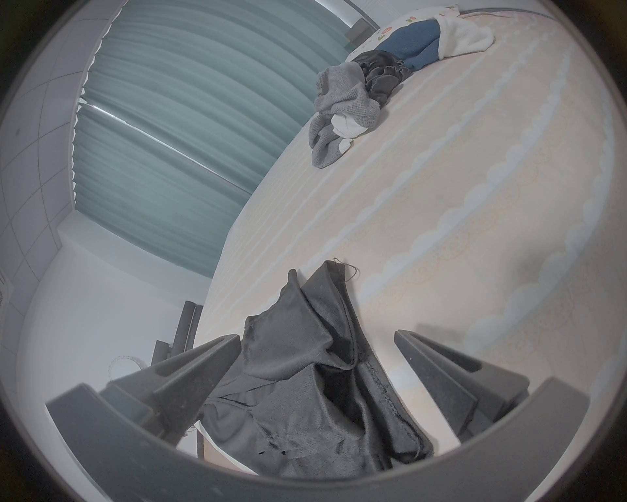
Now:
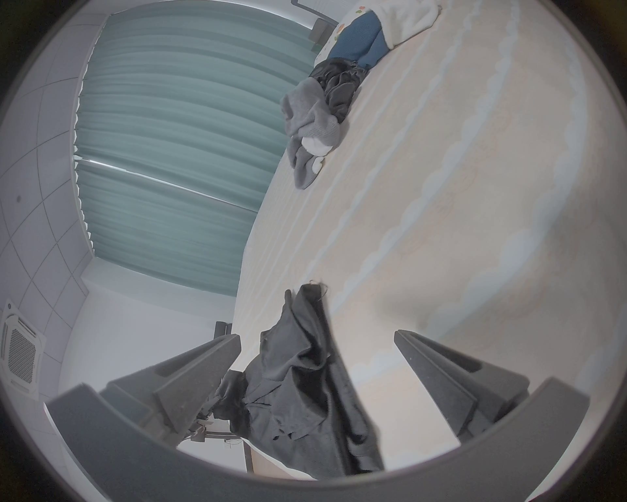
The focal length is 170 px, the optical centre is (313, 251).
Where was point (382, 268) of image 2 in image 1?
[442, 248]
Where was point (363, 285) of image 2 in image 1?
[414, 266]
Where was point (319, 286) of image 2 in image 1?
[344, 267]
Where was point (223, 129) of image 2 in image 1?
[236, 101]
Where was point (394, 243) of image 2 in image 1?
[458, 223]
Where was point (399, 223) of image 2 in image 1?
[462, 204]
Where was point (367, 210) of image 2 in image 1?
[418, 188]
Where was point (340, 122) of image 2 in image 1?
[380, 107]
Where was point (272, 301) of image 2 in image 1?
[263, 283]
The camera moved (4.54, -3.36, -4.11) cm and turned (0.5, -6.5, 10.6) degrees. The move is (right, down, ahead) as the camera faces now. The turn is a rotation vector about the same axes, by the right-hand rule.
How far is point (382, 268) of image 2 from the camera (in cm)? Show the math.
Match in image 1: (442, 248)
Lens distortion: too large to triangulate
Estimated depth: about 13.5 cm
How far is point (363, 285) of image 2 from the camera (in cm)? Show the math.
Match in image 1: (414, 266)
Lens distortion: too large to triangulate
Estimated depth: about 14.9 cm
